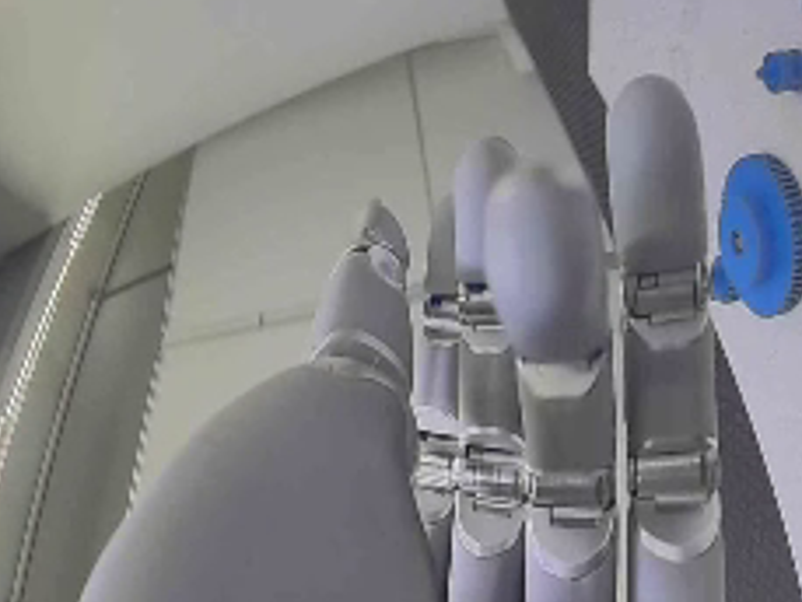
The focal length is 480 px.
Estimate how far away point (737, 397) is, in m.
0.215
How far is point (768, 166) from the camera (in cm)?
14.9
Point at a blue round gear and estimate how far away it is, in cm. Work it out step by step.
Location: (761, 215)
Opposite edges: (765, 155), (765, 316)
Apparent span = 316 - 155 = 161 px
Actual span ≈ 5.6 cm
Depth = focal length × actual span / apparent span = 480 × 5.6 / 161 = 16.7 cm
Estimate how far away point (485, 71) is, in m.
1.272
